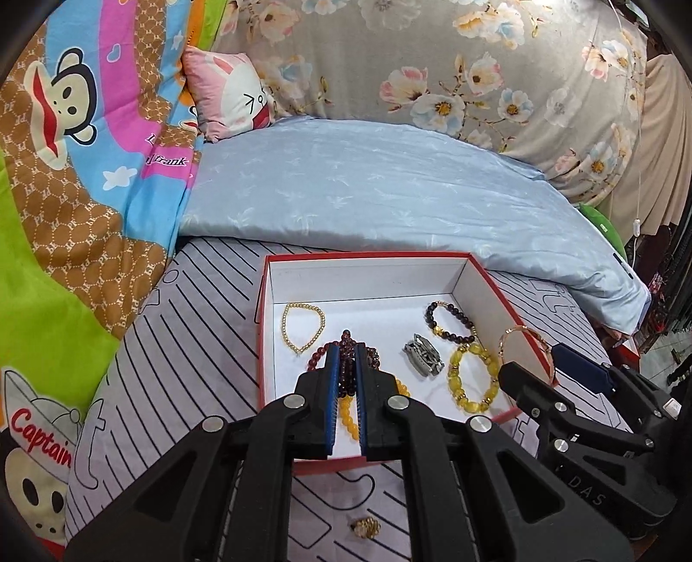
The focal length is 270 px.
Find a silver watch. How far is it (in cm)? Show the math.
Pixel: (424, 356)
Opposite edges: (412, 365), (434, 347)
Size in pixels = √((434 - 412)² + (365 - 347)²) = 28 px
Real size ≈ 2.7 cm
Depth = focal length · real size / size in pixels = 270 · 2.7 / 28 = 26.0 cm
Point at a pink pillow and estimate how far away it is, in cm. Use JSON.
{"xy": [229, 93], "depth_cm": 60.6}
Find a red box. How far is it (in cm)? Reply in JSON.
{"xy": [277, 260], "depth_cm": 24.6}
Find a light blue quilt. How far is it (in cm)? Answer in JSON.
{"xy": [368, 190], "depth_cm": 45.5}
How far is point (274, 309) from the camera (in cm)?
27.4
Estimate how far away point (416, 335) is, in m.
0.251
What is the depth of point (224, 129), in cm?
65.0
